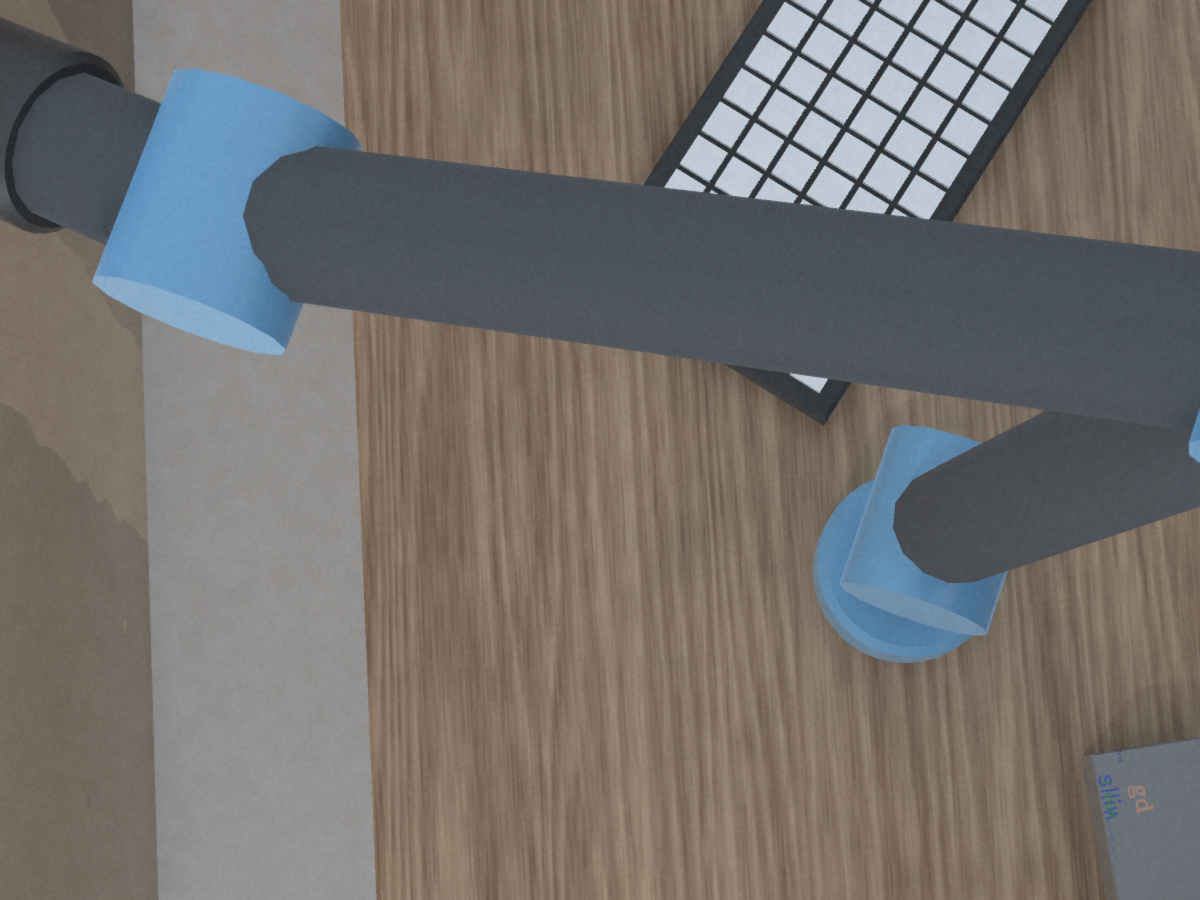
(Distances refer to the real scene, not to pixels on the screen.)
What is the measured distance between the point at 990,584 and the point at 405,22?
0.409m

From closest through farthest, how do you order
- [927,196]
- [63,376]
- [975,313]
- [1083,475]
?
1. [975,313]
2. [1083,475]
3. [927,196]
4. [63,376]

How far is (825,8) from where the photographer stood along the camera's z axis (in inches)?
55.24

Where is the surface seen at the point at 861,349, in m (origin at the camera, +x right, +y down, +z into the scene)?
(0.072, -0.028, 0.827)

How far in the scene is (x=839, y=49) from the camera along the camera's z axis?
54.99 inches

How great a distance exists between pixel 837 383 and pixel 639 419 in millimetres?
93

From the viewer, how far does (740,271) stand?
837 mm

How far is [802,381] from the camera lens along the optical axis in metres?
1.370

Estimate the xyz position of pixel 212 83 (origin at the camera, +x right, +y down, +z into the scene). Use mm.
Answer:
(-117, -111, 909)

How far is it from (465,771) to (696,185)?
28.9 centimetres

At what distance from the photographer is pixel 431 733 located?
135.9cm

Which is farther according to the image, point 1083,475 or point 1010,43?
point 1010,43

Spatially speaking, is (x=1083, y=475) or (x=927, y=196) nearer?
(x=1083, y=475)

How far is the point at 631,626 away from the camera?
1368 millimetres

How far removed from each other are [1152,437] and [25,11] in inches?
42.46

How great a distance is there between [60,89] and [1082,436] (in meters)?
0.341

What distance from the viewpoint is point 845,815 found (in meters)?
1.354

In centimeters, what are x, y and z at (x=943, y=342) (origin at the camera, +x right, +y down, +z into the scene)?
(9.3, -2.9, 81.4)

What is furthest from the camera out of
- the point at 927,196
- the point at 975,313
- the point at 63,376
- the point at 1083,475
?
the point at 63,376

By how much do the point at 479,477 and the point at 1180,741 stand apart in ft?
1.107

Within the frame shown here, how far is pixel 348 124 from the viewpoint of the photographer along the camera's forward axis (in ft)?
4.614

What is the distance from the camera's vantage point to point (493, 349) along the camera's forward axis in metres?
1.389

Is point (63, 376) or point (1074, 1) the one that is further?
point (63, 376)
